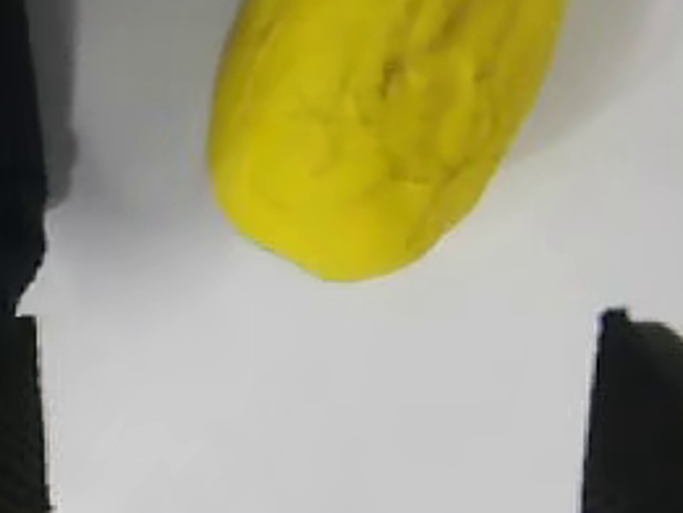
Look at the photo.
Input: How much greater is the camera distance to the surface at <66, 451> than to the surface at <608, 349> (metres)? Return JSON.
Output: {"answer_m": 0.151}
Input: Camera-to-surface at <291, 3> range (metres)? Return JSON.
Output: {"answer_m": 0.187}
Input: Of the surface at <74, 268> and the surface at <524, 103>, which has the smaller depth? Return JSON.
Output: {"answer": "surface at <524, 103>"}
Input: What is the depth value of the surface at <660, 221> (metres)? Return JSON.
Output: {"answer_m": 0.221}
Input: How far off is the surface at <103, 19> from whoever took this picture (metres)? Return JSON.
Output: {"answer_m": 0.238}
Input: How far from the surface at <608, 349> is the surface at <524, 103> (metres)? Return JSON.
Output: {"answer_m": 0.089}
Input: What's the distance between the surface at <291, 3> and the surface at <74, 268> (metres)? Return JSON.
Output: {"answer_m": 0.090}
